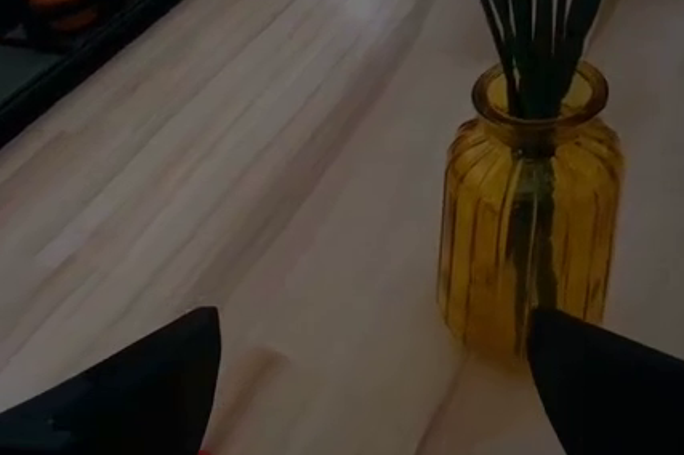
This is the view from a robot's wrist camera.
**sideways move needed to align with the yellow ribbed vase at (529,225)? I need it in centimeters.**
5.4 cm to the right.

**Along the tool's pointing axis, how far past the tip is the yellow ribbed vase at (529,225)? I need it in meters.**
Approximately 0.062 m.

